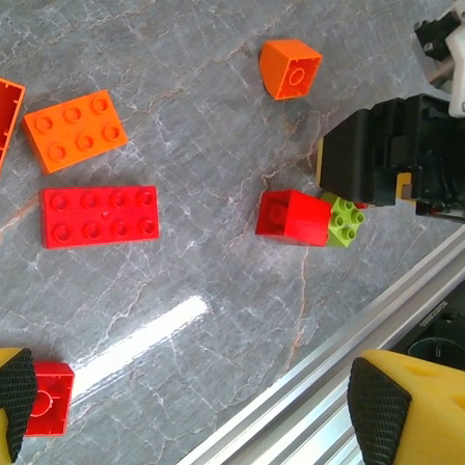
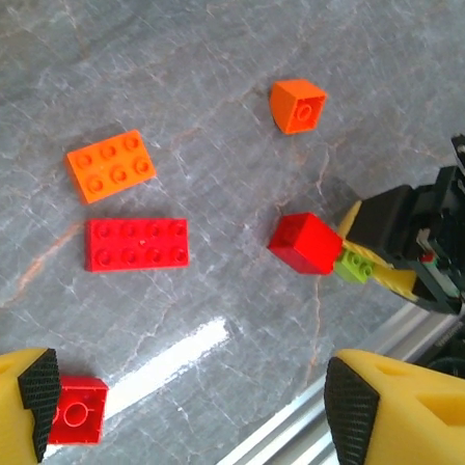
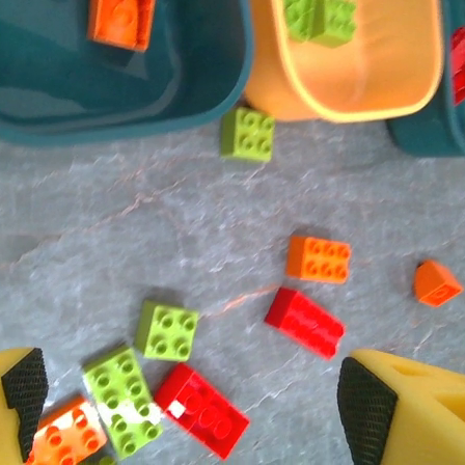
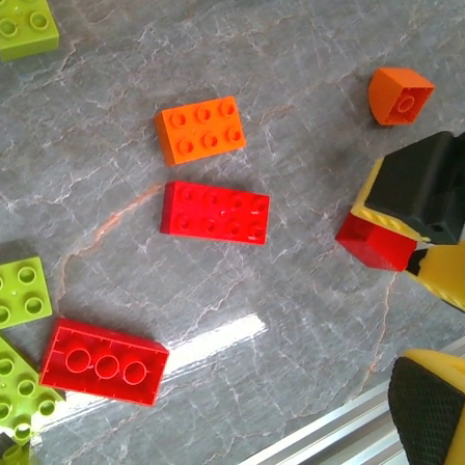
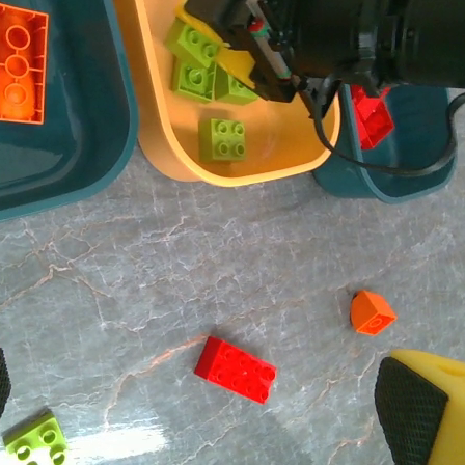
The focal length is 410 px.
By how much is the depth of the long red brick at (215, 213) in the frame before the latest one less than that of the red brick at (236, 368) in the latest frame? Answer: 7.3 centimetres
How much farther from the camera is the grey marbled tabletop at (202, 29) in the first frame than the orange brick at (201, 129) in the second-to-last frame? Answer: 3.7 centimetres
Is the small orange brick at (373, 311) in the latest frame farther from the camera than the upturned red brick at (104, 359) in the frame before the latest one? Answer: yes
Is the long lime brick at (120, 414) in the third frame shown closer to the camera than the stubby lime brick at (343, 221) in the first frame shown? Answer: yes
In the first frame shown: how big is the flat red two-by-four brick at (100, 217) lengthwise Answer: 6.5 centimetres
